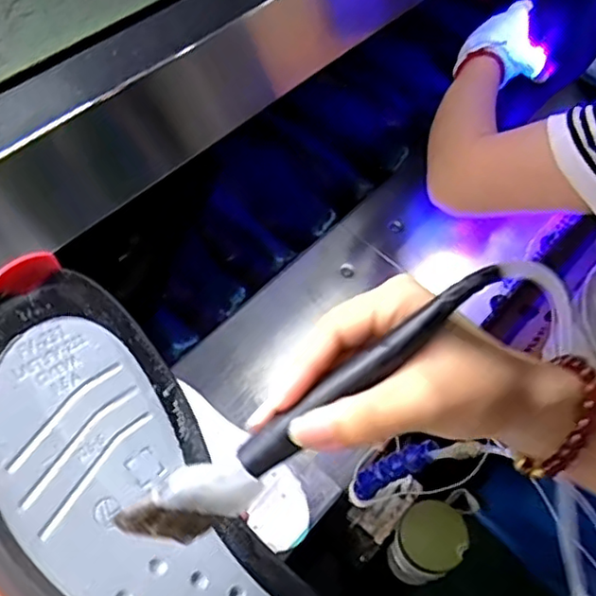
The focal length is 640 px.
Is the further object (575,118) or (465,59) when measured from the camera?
(465,59)

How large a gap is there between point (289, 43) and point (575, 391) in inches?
27.23

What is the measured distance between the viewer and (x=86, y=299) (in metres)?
0.33

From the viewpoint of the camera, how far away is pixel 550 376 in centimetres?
28.1

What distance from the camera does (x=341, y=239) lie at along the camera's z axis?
867 millimetres

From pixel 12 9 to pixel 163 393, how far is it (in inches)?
10.52

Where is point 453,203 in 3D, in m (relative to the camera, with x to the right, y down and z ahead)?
(0.165, -0.100, 0.675)

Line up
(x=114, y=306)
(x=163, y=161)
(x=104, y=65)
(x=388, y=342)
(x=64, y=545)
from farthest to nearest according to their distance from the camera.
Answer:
(x=163, y=161)
(x=104, y=65)
(x=114, y=306)
(x=64, y=545)
(x=388, y=342)

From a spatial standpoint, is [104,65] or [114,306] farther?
[104,65]

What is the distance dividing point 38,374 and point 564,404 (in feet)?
0.80

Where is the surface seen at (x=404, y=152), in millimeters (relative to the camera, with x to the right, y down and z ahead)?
(166, -227, 993)

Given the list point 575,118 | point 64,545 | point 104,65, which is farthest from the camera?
point 575,118

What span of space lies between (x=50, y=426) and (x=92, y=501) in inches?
1.61

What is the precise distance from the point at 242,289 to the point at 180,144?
0.687 ft

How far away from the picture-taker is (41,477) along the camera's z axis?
0.959 ft

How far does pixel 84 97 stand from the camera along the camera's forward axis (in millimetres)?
363

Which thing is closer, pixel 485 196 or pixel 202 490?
pixel 202 490

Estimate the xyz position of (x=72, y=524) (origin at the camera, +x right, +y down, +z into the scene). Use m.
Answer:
(-0.104, 0.104, 0.292)

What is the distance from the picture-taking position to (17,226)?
0.84m

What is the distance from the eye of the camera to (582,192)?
591mm

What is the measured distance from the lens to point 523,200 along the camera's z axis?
2.058 ft

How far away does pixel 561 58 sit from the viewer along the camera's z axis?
2.543 feet

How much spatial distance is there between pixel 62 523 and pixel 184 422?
7.7 centimetres
